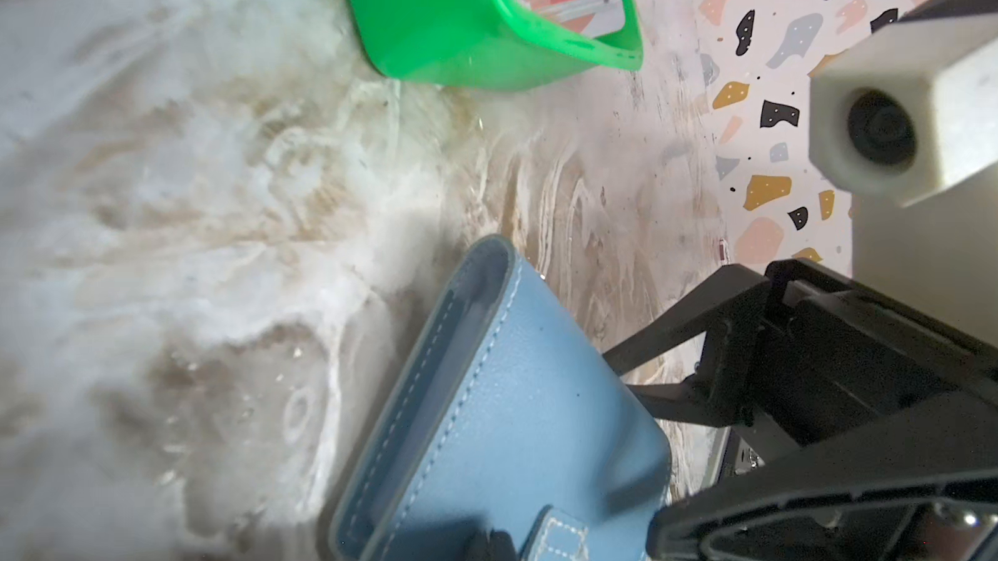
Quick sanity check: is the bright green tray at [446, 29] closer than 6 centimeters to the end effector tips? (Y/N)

N

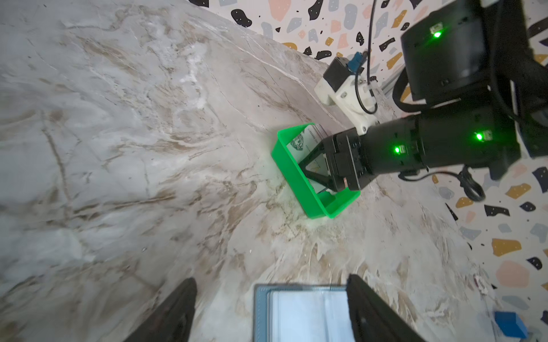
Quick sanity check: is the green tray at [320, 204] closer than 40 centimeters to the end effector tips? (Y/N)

Y

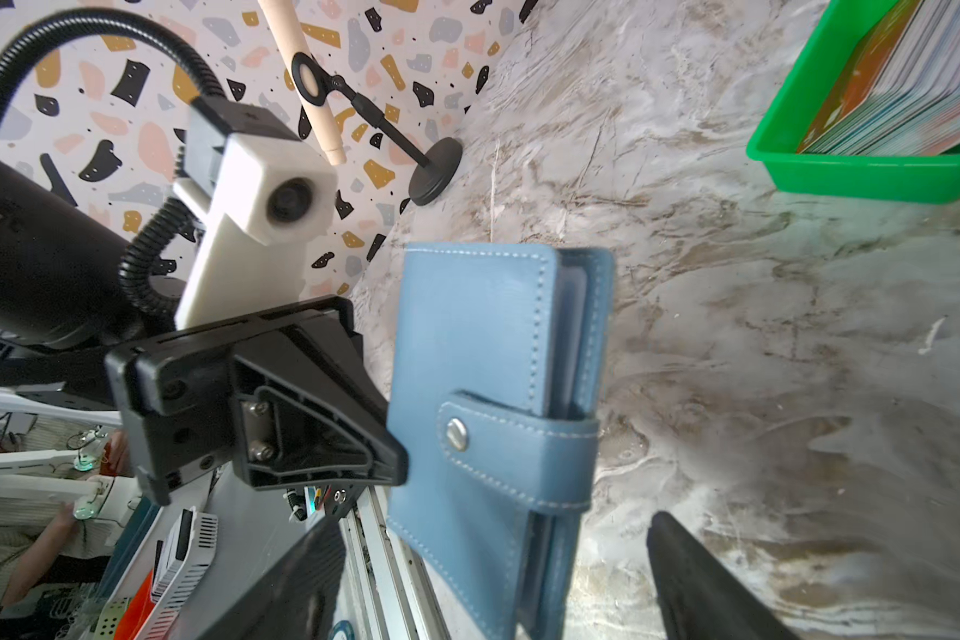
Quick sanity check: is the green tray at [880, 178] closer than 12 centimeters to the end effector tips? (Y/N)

N

